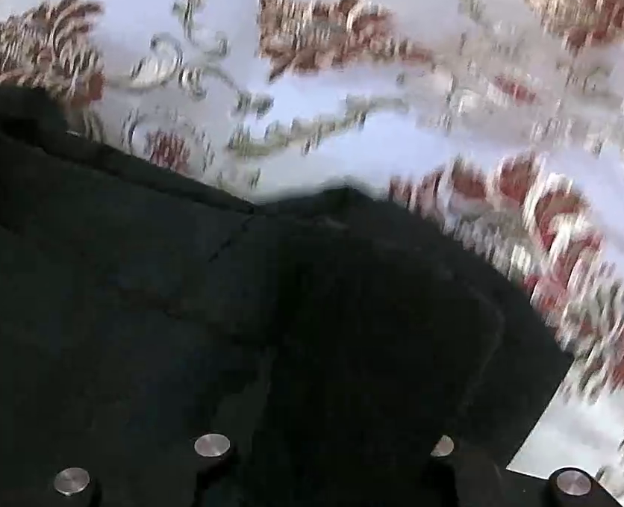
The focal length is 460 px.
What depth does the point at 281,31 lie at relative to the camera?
16.54 inches

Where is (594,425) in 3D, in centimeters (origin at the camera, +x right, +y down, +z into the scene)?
(15.5, 9.6, 20.5)

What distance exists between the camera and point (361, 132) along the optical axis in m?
0.292

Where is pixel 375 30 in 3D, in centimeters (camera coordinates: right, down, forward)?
(6.4, -22.2, 41.9)

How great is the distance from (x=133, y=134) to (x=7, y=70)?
16.1 centimetres

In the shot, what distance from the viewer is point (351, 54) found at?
0.392 metres

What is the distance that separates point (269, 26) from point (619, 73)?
339 millimetres

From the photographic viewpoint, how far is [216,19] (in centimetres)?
38.3

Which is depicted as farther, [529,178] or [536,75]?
[536,75]

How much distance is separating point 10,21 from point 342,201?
41.9cm

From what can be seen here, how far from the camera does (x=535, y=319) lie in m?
0.186

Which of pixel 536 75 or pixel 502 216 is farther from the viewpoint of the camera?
pixel 536 75

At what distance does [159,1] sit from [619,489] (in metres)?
0.532

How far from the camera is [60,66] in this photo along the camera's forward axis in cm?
34.0

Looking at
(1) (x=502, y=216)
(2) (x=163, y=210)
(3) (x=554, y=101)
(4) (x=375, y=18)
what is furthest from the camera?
(4) (x=375, y=18)

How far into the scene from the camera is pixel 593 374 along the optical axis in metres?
0.211

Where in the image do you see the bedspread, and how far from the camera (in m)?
(389, 95), 0.310 m

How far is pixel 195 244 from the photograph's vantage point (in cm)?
20.1
